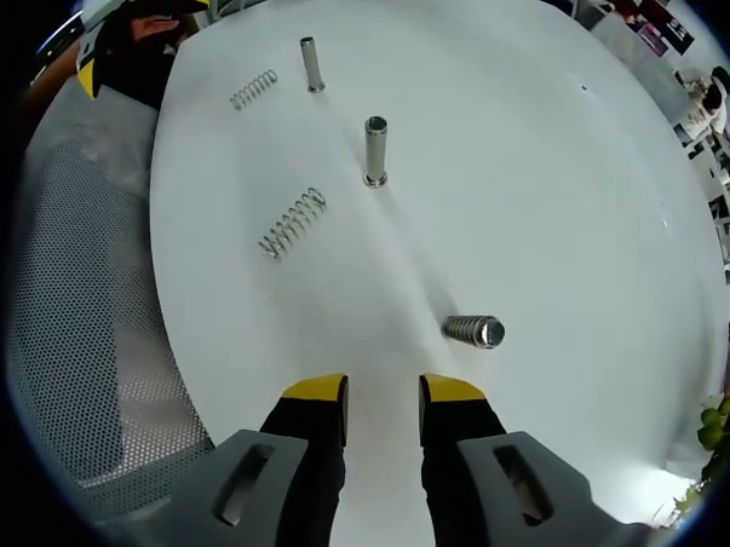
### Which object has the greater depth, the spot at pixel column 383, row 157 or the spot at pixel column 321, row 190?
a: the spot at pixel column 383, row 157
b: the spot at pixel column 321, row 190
b

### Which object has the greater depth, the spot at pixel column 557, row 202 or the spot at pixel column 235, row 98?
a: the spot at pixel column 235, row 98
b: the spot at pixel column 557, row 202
a

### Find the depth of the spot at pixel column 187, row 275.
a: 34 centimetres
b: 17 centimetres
b

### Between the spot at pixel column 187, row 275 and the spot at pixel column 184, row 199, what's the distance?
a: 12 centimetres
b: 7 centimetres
b

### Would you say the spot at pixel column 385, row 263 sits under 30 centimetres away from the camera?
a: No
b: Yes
b

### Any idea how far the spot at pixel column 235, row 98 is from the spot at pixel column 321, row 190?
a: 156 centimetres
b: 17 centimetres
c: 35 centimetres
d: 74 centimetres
b

